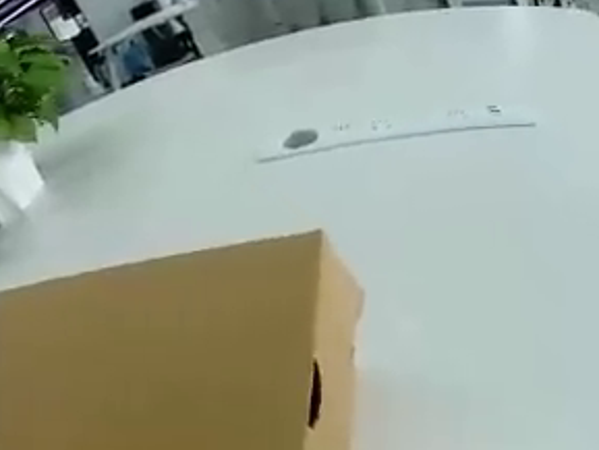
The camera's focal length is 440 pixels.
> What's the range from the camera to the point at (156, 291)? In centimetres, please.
15.9 centimetres
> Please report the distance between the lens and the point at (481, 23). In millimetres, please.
717 millimetres
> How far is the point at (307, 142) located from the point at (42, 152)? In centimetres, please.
67.6 centimetres
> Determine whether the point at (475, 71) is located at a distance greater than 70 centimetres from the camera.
no
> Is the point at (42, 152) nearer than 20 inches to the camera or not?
no
